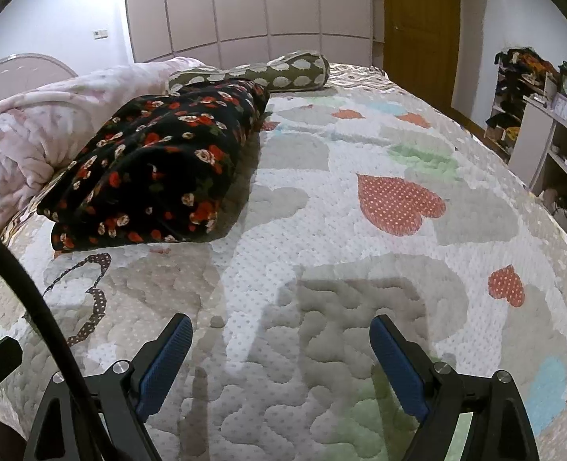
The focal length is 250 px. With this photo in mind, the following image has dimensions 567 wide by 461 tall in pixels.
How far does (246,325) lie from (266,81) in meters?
0.568

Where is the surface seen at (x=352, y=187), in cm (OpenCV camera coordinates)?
(6.7, -4.2, 23.0)

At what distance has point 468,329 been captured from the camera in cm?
11.7

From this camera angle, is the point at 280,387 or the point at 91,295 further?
the point at 91,295

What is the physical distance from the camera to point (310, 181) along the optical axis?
0.240 metres

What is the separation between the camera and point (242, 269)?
16.5 centimetres

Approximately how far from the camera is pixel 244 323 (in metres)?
0.136

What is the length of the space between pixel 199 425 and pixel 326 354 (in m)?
0.080

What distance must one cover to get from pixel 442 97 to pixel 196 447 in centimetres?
346.5

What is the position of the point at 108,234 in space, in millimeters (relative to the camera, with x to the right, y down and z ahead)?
(-160, 1, 182)

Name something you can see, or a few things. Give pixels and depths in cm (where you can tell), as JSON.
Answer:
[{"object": "green bolster pillow", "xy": [262, 72], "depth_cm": 50.7}, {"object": "wooden door", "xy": [421, 30]}]

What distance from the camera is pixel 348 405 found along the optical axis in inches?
3.89

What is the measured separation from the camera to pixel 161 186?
6.04 inches

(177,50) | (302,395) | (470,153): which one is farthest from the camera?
(177,50)

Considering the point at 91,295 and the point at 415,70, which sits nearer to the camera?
the point at 91,295

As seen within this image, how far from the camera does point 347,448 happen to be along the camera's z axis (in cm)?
8.1

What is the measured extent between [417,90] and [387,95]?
8.208 feet

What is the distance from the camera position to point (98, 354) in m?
0.114
